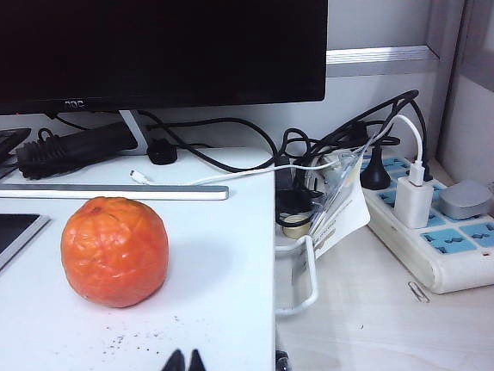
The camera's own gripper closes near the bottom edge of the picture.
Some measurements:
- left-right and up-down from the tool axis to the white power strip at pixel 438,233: right by 8.0 in, down by 5.2 in
